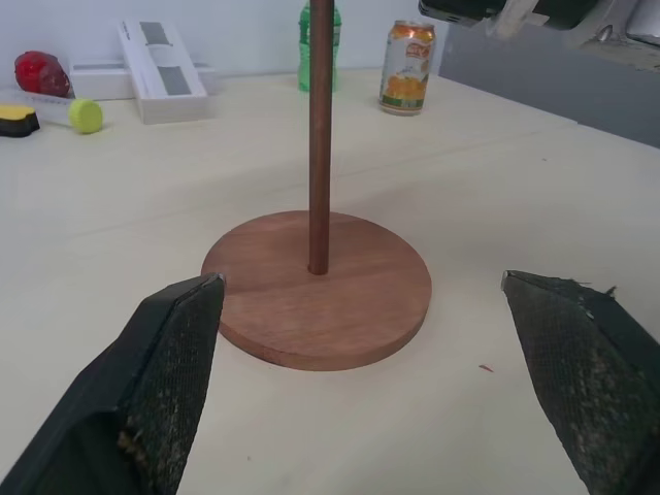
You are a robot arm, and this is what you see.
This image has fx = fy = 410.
From where the camera stands, is the spot at pixel 213,193 or the spot at pixel 407,67 closer? Answer in a sentence. -> Of the spot at pixel 213,193 and the spot at pixel 407,67, nearest the camera position is the spot at pixel 213,193.
Tell me the distance from the viewpoint to the spot at pixel 259,265. Answer in a sentence. -> The z-distance from the camera to the spot at pixel 259,265 is 24.3 cm.
Less than 27 cm from the camera: is that where the spot at pixel 173,21 is? Answer yes or no. -> No.
Can you tell how far the spot at pixel 327,437 is from the camera? Answer in a sentence. -> Measured from the camera, the spot at pixel 327,437 is 16.7 cm away.
please estimate depth for the spot at pixel 112,256
Answer in a sentence. -> In this image, the depth of the spot at pixel 112,256 is roughly 25.7 cm.
What distance is the spot at pixel 514,107 from the camera at? Answer in a sentence. -> The z-distance from the camera to the spot at pixel 514,107 is 67.6 cm.
how far is the spot at pixel 173,21 from the spot at pixel 514,107 in real life
Answer in a sentence. -> The 3D distance between the spot at pixel 514,107 and the spot at pixel 173,21 comes to 54.4 cm.
